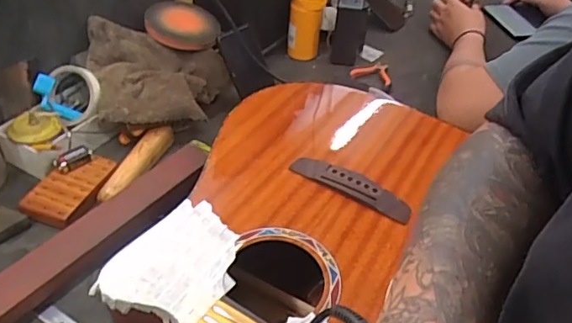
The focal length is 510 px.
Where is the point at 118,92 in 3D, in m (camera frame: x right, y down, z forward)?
(-0.247, -0.102, 0.758)

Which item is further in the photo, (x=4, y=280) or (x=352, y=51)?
(x=352, y=51)

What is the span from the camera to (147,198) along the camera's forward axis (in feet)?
2.32

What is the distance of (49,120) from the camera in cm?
73.1

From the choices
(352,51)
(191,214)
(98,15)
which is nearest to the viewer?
(191,214)

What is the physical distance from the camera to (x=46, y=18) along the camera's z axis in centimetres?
74.8

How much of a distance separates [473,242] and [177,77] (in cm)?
61.4

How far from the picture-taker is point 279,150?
64.4 cm

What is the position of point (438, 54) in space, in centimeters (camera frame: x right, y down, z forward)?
(33.0, -23.2, 110.9)

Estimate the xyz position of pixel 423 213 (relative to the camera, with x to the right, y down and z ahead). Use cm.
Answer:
(8.9, 3.3, 33.1)

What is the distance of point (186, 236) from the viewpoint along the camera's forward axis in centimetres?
53.8

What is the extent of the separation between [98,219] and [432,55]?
75.9 centimetres

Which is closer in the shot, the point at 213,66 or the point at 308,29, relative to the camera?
the point at 213,66

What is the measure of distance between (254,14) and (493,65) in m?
0.55

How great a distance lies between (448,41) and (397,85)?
0.759 feet

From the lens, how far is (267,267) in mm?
609

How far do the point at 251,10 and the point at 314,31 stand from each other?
0.17 metres

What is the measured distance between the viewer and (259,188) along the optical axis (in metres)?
0.60

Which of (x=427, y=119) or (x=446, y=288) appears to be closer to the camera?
(x=446, y=288)

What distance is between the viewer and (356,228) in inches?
22.01

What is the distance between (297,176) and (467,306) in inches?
13.92

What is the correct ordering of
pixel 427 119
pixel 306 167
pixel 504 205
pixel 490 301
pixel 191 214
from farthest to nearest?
pixel 427 119, pixel 306 167, pixel 191 214, pixel 504 205, pixel 490 301

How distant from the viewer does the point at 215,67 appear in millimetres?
859
